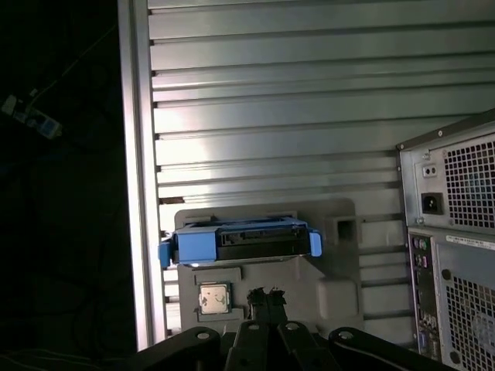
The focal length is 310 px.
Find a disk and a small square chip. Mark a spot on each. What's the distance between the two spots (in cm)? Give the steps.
Disk: at (240, 242), depth ≈ 21.9 cm
Small square chip: at (213, 297), depth ≈ 35.0 cm
Offset across the image ≈ 9.3 cm
Depth offset = 35.0 − 21.9 = 13.1 cm
Total distance = √(offset across the image² + depth offset²) = √(9.3² + 13.1²) = 16.1 cm
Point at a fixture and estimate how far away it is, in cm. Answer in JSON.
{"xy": [340, 256], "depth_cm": 36.9}
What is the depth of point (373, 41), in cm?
38.6
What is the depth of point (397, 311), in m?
0.373
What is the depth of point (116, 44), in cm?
120.9
